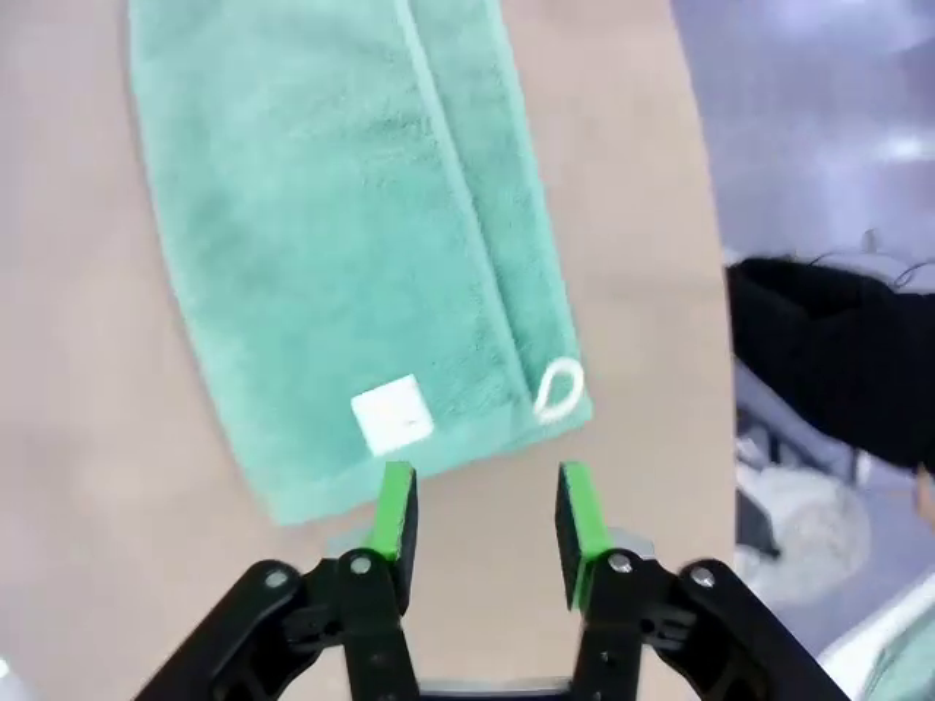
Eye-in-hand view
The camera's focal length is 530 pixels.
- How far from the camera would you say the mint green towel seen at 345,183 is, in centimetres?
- Approximately 24.3 cm.
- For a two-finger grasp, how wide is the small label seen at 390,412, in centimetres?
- That'd be about 3.6 cm.
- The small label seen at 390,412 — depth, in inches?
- Depth: 10.7 in.
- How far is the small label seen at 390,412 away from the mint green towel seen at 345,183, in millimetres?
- Roughly 118 mm in a straight line.
